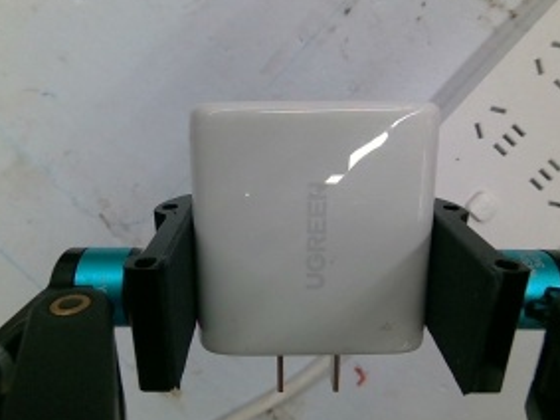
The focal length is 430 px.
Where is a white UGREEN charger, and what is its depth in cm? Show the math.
Location: (311, 171)
Edge pixels: (315, 104), (315, 353)
Size in the image = 353 - 104 = 249 px
Physical size: about 5.3 cm
Distance from the camera = focal length * physical size / size in the image = 430 * 5.3 / 249 = 9.2 cm
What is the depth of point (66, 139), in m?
0.245
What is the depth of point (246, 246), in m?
0.090
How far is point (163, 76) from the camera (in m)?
0.242
